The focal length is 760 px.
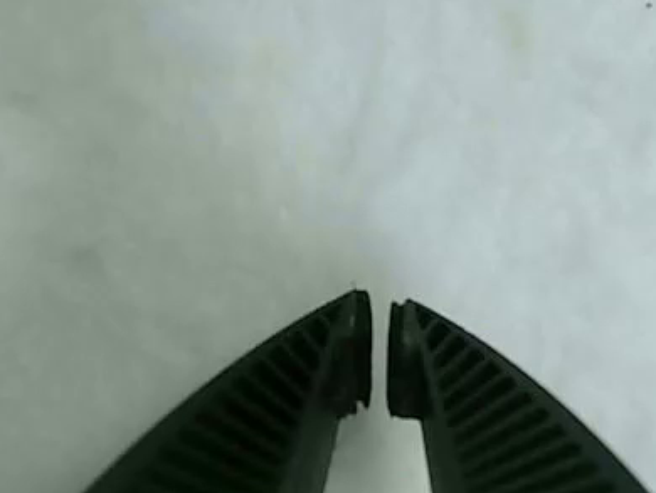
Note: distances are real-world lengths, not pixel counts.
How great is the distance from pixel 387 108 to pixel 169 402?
66 mm

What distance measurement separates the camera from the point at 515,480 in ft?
0.30

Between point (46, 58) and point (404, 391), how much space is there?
91mm

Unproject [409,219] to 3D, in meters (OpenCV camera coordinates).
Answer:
(0.015, -0.005, 0.137)

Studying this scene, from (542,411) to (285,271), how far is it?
2.22 inches

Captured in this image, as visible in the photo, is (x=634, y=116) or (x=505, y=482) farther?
(x=634, y=116)

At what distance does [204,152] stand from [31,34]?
1.54 inches

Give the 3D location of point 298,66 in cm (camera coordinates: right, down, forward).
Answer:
(-0.5, -3.3, 14.2)

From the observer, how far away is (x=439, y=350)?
0.12m

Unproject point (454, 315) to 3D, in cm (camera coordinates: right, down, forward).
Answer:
(2.3, 1.2, 13.5)

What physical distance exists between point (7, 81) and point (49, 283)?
38 mm

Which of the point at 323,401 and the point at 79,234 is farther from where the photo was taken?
the point at 79,234

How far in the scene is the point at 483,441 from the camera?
9.7 centimetres

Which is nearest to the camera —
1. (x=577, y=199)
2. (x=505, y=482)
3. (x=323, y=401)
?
(x=505, y=482)

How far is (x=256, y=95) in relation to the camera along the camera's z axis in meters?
0.14

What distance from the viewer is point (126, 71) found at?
0.480ft

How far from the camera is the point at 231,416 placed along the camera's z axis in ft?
0.34

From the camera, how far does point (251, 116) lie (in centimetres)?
14.3

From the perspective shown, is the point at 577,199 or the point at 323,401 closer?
the point at 323,401

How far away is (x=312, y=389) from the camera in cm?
10.9

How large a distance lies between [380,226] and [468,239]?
1.6 centimetres

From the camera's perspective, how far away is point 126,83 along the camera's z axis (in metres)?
0.15

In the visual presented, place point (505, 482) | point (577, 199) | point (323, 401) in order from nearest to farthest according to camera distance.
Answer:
point (505, 482) → point (323, 401) → point (577, 199)
